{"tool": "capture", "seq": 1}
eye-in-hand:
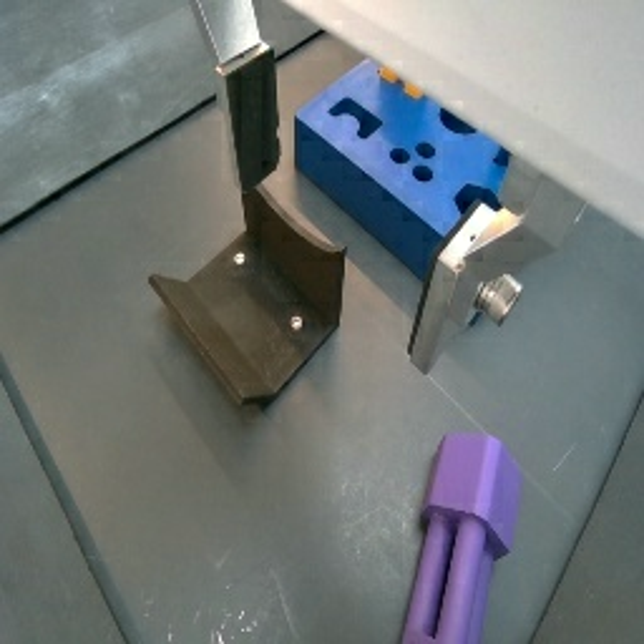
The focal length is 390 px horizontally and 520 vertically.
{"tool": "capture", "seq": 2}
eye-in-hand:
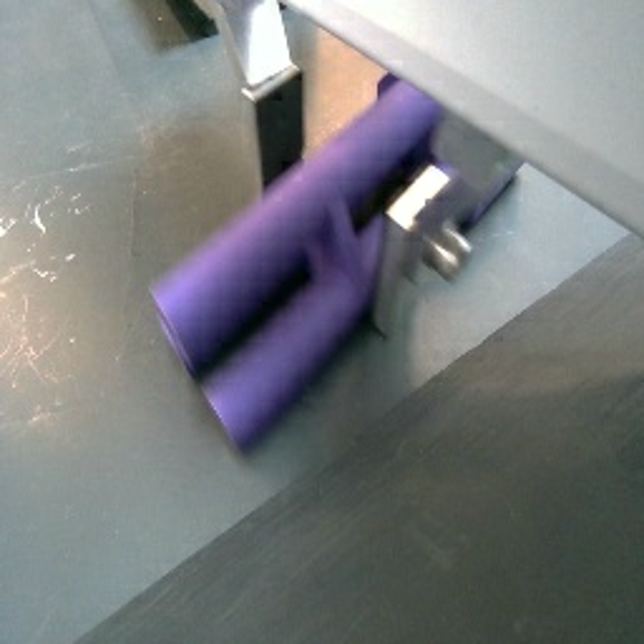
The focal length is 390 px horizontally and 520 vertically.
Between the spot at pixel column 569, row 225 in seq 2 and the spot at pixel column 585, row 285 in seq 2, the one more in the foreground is the spot at pixel column 585, row 285 in seq 2.
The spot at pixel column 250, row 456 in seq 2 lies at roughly 11.6 cm from the camera.
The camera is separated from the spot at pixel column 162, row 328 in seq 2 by 13.7 cm.
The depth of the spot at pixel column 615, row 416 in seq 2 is 6.8 cm.
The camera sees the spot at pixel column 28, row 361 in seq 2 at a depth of 13.2 cm.
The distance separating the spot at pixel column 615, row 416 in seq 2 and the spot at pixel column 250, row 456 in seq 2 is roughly 8.8 cm.
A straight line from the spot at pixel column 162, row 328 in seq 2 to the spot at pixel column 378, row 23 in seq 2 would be 10.0 cm long.
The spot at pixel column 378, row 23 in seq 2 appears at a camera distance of 7.9 cm.
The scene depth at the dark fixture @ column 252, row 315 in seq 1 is 33.9 cm.
